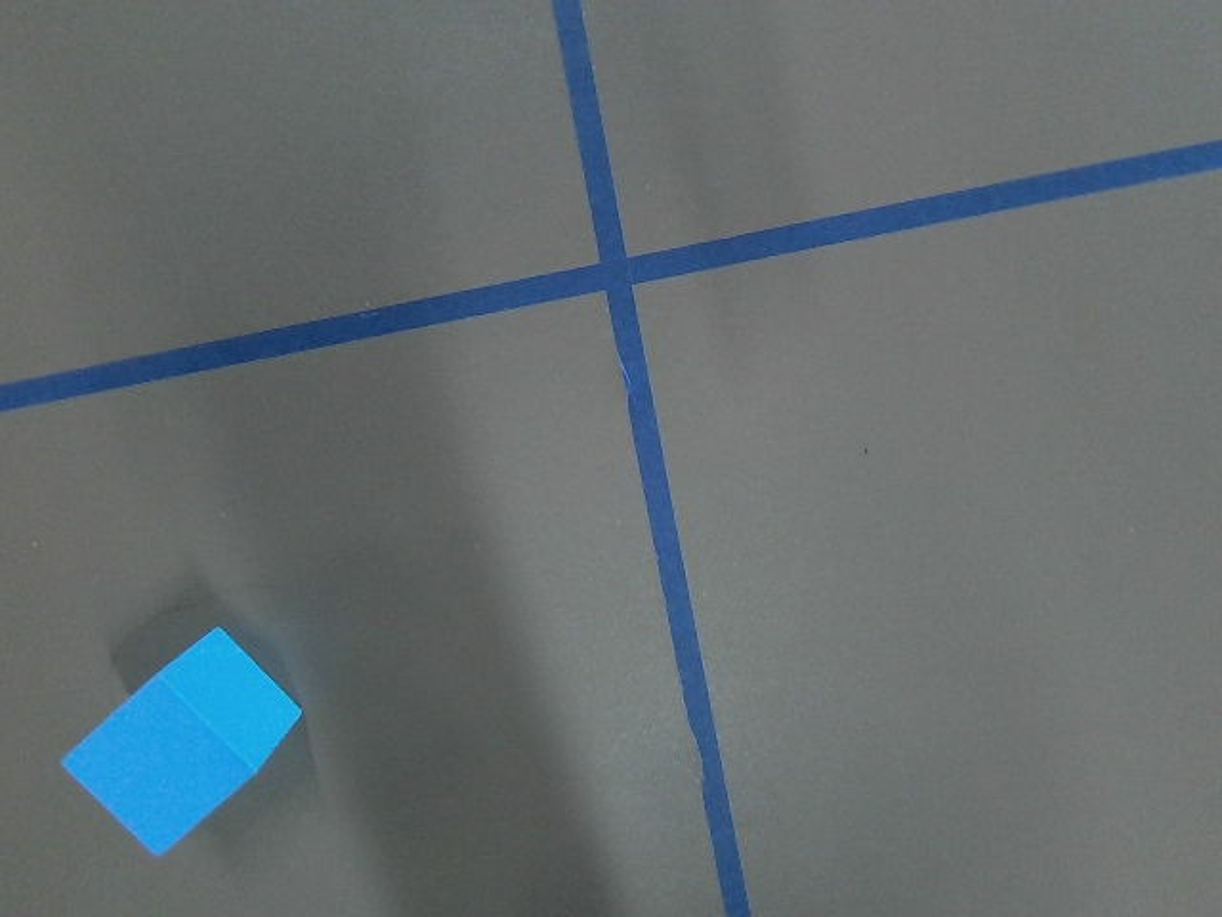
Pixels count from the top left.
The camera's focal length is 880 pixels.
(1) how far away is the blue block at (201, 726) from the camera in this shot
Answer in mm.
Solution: About 305 mm.
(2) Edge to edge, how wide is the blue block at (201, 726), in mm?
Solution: About 48 mm.
